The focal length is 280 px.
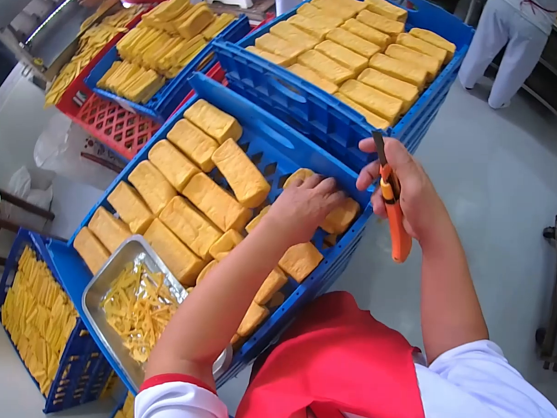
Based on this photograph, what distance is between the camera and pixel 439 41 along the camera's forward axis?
579 millimetres

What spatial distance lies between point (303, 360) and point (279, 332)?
310 mm

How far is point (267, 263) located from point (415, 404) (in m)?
0.247

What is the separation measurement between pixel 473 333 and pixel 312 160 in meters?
0.409

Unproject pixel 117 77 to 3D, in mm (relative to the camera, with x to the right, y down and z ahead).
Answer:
(-636, -534, 902)

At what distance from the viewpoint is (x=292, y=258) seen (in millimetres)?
461

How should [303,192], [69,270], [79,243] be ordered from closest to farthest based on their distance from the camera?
1. [303,192]
2. [69,270]
3. [79,243]

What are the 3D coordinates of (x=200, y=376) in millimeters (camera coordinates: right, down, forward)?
(-84, 181, 258)

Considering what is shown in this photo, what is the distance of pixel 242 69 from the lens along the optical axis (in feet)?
2.060

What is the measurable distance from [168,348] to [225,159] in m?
0.368

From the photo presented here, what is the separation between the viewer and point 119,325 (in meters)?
0.453

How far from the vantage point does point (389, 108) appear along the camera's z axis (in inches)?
20.73

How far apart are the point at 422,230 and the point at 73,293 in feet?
1.990

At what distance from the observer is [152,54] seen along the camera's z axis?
0.842 metres

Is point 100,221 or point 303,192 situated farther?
point 100,221

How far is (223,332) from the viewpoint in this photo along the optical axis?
310mm

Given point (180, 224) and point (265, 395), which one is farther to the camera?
point (180, 224)

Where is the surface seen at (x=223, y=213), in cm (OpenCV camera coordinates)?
(-10.2, 0.8, 51.4)

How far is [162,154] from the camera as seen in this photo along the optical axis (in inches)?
22.88

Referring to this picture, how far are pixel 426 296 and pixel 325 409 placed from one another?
193mm

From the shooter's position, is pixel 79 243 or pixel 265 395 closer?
pixel 265 395

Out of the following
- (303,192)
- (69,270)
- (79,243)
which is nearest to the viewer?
(303,192)

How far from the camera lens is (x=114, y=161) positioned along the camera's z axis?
131.2 centimetres
